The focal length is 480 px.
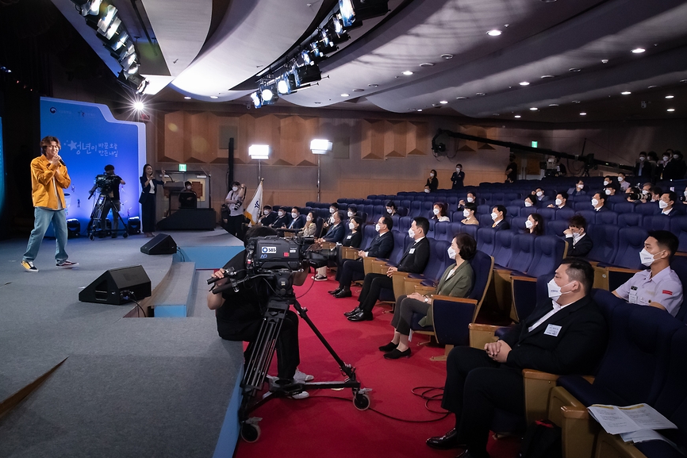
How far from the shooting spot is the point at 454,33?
732 cm

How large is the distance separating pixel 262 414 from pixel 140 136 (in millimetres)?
8789

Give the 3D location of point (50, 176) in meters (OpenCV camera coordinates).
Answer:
(-2.99, -0.54, 5.01)

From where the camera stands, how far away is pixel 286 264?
2.71m

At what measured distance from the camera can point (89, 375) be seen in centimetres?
245

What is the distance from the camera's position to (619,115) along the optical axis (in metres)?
15.5

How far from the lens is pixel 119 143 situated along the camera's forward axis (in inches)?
386

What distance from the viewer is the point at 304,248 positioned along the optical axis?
285cm

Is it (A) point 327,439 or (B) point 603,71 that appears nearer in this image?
(A) point 327,439

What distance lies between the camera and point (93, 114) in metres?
9.33

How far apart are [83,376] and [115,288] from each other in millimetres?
1454

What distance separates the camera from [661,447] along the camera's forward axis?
159 centimetres

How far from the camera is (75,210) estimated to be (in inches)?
354

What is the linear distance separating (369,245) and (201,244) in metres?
2.88

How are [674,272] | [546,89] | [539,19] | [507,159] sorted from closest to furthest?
1. [674,272]
2. [539,19]
3. [546,89]
4. [507,159]

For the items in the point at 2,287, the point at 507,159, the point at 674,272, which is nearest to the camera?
the point at 674,272

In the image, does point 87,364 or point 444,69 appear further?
point 444,69

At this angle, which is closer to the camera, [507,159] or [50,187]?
[50,187]

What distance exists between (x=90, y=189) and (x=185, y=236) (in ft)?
6.32

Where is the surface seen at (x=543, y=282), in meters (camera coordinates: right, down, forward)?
(1.38, 0.37, 3.30)

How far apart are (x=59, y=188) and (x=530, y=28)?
21.8ft

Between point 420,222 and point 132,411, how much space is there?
142 inches

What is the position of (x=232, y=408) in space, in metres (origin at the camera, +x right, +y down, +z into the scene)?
(-0.54, 0.87, 2.38)
